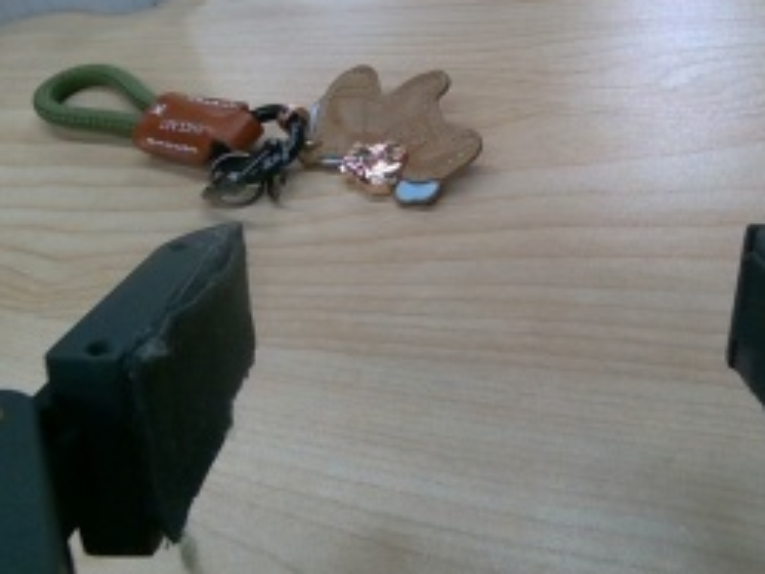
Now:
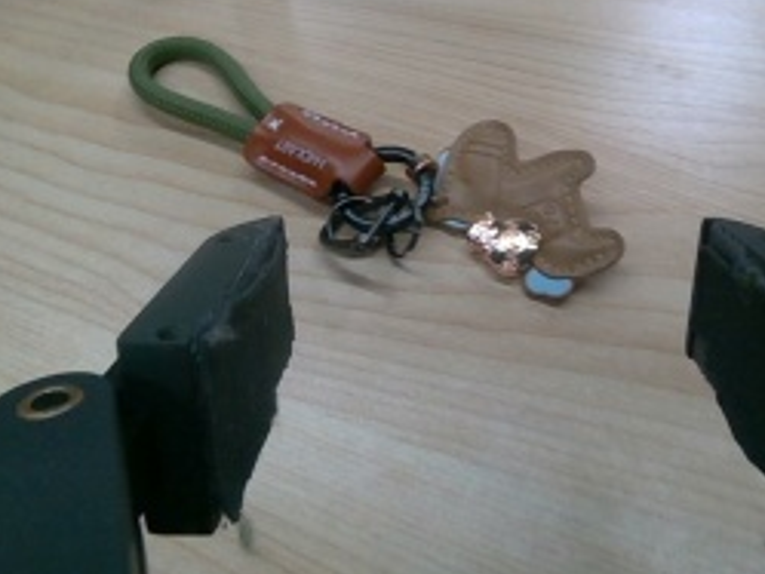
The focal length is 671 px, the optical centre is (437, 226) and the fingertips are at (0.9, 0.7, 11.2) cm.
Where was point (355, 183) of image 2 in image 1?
[232, 143]
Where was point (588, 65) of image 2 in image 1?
[463, 20]
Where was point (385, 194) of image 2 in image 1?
[261, 147]
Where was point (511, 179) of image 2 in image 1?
[377, 111]
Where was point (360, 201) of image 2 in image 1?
[238, 156]
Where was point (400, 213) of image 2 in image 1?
[273, 158]
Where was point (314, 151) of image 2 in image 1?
[194, 123]
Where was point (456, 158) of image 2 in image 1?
[326, 106]
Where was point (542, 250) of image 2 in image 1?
[407, 163]
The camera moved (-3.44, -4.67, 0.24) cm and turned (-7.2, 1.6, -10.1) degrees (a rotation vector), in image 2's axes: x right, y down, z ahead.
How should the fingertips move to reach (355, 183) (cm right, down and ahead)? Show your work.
Match in image 1: (232, 143)
Lens distortion: small
With the camera's turn undone = (232, 143) rotated by (7.2, -1.6, 10.1) degrees = (231, 17)
Disparity in y = 17 - 183 = -166 px
Pixels from centre = 17 - 226 = -209 px
Depth = (focal length × move down - pixels from centre × move ahead) / disparity = (671 × (-4.67) - (-209) × 0.24) / (-166) = (-3133.57 - (-50.16)) / (-166) = -3083.41 / (-166) = 18.6 cm
Right of the camera = (x - centre x) × depth / focal length = (355 - 437) × 18.6 / 671 = -2.3 cm
Down from the camera = (y - centre y) × depth / focal length = (183 - 226) × 18.6 / 671 = -1.2 cm
Offset = (right, down, depth) - fingertips = (-2.3, -1.2, 18.6) - (0.9, 0.7, 11.2) = (-3.2, -1.9, 7.4) cm
Between the fingers? no
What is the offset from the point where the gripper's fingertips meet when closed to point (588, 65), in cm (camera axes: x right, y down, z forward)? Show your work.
Match in image 1: (463, 20)
Lens distortion: small
With the camera's turn undone = (463, 20) rotated by (7.2, -1.6, 10.1) degrees = (490, -69)
Disparity in y = -69 - 65 = -134 px
Pixels from centre = -69 - 226 = -295 px
Depth = (focal length × move down - pixels from centre × move ahead) / disparity = (671 × (-4.67) - (-295) × 0.24) / (-134) = (-3133.57 - (-70.8)) / (-134) = -3062.77 / (-134) = 22.9 cm
Right of the camera = (x - centre x) × depth / focal length = (588 - 437) × 22.9 / 671 = 5.2 cm
Down from the camera = (y - centre y) × depth / focal length = (65 - 226) × 22.9 / 671 = -5.5 cm
Offset = (right, down, depth) - fingertips = (5.2, -5.5, 22.9) - (0.9, 0.7, 11.2) = (4.3, -6.2, 11.7) cm
Between the fingers? no
